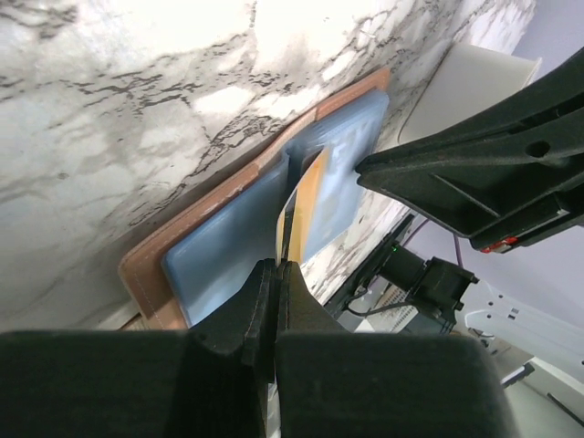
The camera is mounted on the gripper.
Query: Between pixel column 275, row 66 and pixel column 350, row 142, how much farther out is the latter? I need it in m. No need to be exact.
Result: 0.05 m
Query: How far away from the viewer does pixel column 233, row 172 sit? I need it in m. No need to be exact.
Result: 0.13 m
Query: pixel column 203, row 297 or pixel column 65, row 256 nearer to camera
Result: pixel column 65, row 256
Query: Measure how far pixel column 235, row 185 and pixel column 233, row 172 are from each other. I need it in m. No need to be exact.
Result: 0.01 m
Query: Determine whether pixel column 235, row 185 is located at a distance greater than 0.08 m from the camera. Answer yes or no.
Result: yes
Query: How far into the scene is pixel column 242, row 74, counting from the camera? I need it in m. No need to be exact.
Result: 0.11 m
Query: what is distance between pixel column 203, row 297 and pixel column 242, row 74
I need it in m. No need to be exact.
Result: 0.08 m
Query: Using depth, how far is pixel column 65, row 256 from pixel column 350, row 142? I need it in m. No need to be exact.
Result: 0.12 m
